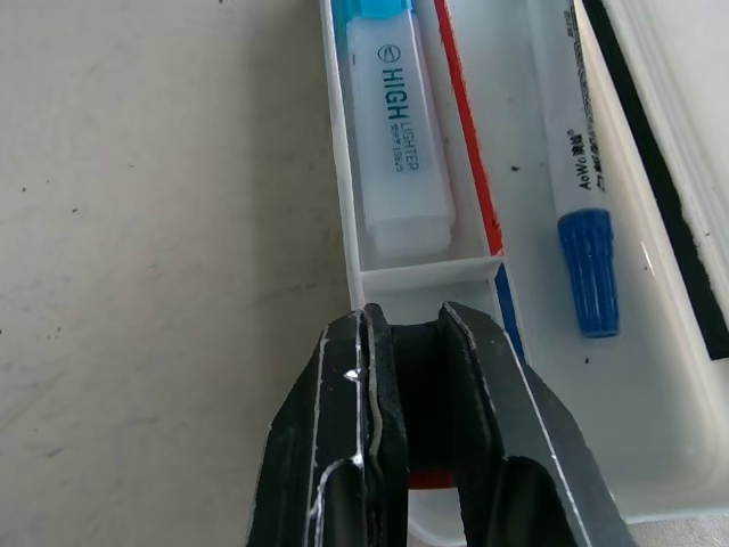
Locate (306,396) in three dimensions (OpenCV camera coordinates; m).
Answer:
(-0.007, 0.018, 0.065)

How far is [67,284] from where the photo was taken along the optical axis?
13.0cm

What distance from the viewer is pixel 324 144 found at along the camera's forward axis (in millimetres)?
140

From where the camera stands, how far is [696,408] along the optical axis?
10.8 cm

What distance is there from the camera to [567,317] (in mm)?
116

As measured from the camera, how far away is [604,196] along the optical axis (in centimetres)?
11.4

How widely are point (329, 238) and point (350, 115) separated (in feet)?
0.117

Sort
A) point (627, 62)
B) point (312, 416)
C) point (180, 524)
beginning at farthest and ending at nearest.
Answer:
point (627, 62), point (180, 524), point (312, 416)

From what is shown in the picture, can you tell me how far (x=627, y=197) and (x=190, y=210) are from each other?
0.124 meters

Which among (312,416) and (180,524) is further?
(180,524)

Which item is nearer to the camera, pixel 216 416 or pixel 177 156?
pixel 216 416

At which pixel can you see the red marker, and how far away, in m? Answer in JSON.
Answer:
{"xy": [427, 475], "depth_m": 0.081}

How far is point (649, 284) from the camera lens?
116mm

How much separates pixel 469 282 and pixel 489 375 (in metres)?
0.055

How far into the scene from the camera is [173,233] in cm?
13.1

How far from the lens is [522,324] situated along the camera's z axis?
11.6 cm

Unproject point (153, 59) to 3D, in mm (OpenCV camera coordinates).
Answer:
(-70, -73, 152)

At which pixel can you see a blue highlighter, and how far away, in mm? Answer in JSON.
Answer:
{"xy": [392, 136], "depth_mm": 124}

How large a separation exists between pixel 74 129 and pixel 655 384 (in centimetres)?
18.5
